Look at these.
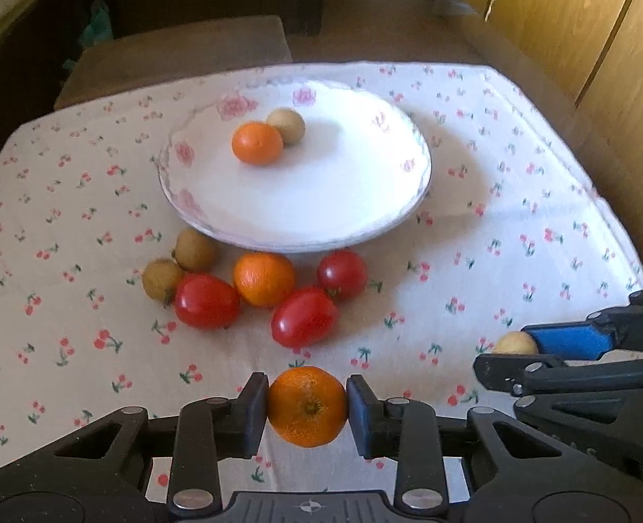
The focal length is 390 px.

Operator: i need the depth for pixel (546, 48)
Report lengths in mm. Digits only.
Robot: 702
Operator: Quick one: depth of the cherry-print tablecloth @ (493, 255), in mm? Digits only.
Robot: 251
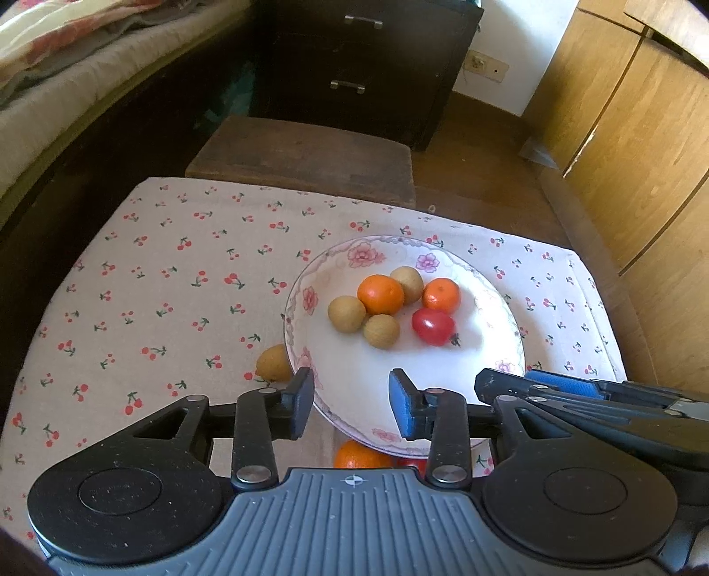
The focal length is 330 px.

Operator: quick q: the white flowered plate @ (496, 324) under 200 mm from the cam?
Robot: no
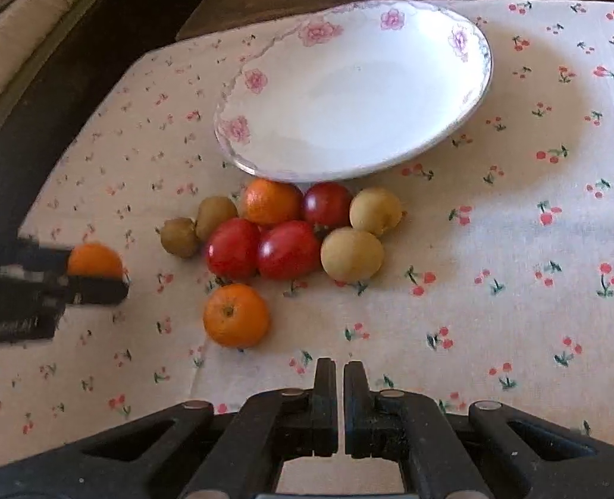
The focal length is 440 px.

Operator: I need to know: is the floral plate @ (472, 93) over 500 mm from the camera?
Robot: no
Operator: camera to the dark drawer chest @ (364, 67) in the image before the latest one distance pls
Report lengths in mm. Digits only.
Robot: 706
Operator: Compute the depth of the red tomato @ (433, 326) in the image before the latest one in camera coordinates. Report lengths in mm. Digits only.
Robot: 241
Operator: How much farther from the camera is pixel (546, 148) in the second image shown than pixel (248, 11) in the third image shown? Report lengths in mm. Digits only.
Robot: 535
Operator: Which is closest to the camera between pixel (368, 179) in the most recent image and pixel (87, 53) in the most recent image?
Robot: pixel (368, 179) in the most recent image
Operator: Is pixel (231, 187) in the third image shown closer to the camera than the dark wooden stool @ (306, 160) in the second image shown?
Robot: yes
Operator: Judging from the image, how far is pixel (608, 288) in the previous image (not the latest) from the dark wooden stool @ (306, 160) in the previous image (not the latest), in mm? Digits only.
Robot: 804
